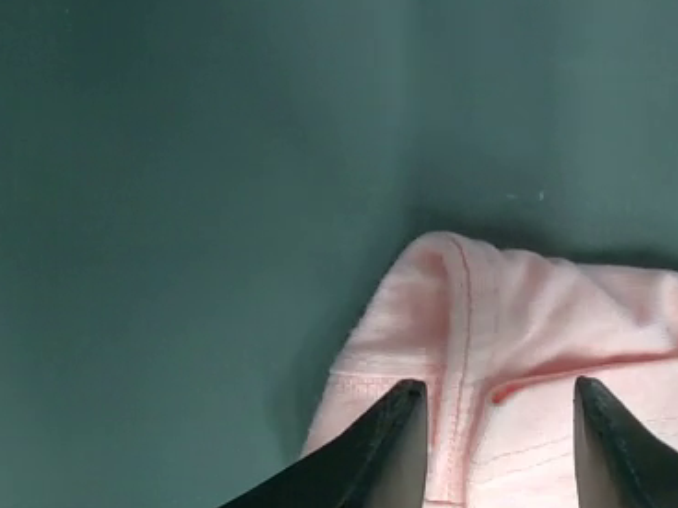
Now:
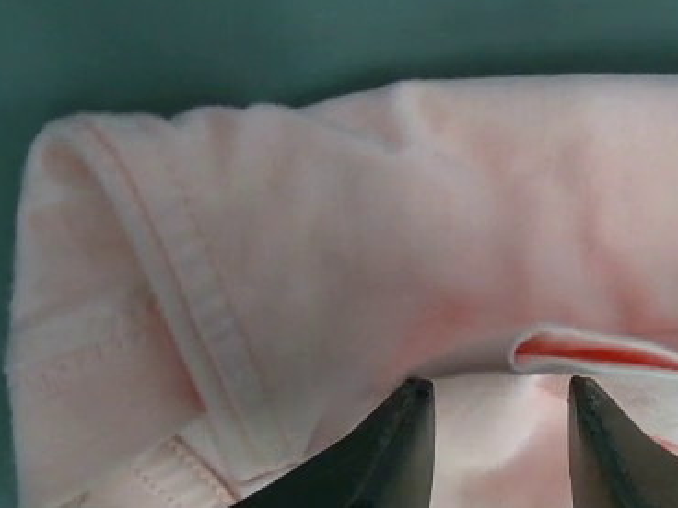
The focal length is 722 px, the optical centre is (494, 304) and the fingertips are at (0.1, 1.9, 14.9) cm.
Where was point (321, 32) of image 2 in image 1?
[623, 217]
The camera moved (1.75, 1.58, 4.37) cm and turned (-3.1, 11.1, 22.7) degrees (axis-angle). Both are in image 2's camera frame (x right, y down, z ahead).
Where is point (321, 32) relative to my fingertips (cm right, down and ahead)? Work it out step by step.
Match in image 1: (623, 217)
Lens distortion: small
Corrected for the turn = (623, 217) rotated by (3.1, -11.1, -22.7) degrees = (435, 163)
Parallax in y = 163 - 32 = 131 px
Pixels from centre = 163 - 304 = -141 px
Depth = (focal length * move down - pixels from centre * move ahead) / parallax = (722 * 1.58 - (-141) * 4.37) / 131 = (1140.76 - (-616.17)) / 131 = 1756.93 / 131 = 13.4 cm
Right of the camera = (x - centre x) * depth / focal length = (321 - 494) * 13.4 / 722 = -3.2 cm
Down from the camera = (y - centre y) * depth / focal length = (32 - 304) * 13.4 / 722 = -5.0 cm
From the fingertips = (right, down, depth) - fingertips = (-3.2, -5.0, 13.4) - (0.1, 1.9, 14.9) = (-3.3, -6.9, -1.5) cm
Between the fingers? no
